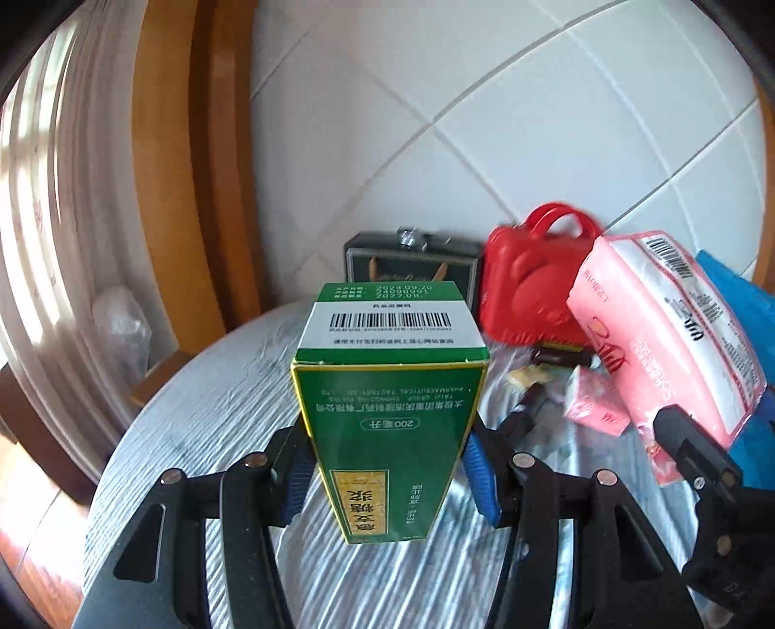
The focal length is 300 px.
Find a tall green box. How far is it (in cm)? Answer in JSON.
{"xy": [389, 401], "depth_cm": 8.1}
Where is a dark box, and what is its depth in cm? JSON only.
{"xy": [411, 266], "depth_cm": 56.9}
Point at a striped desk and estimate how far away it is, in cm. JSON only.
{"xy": [203, 415], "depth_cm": 42.4}
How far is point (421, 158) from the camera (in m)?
0.560
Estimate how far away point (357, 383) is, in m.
0.078
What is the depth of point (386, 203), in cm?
63.2
